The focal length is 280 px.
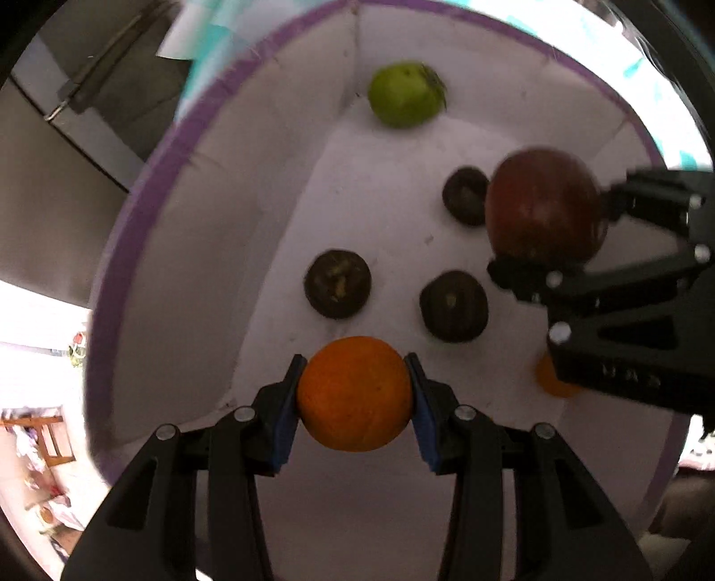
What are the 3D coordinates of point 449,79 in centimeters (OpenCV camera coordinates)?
(8.1, -18.7, 17.5)

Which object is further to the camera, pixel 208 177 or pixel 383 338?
pixel 383 338

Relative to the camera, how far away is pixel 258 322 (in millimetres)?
175

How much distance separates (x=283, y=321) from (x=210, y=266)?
66mm

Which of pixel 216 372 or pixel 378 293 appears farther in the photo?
pixel 378 293

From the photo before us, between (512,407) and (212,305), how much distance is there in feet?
0.66

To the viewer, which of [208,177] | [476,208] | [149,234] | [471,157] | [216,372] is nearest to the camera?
[149,234]

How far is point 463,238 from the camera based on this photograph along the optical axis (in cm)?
18.5

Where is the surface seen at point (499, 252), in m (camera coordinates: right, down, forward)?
(0.071, -0.021, 0.123)

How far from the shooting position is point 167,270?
9.3 centimetres

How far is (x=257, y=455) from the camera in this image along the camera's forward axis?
6.6cm

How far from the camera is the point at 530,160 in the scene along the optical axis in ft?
0.32

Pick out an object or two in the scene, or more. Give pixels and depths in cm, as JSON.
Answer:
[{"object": "orange", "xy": [355, 393], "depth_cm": 8.8}]

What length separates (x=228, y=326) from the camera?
152 millimetres

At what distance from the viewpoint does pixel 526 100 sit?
16.1 cm

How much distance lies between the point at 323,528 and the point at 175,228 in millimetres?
207

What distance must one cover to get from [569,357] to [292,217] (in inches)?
7.22

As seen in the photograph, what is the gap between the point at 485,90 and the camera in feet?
0.56
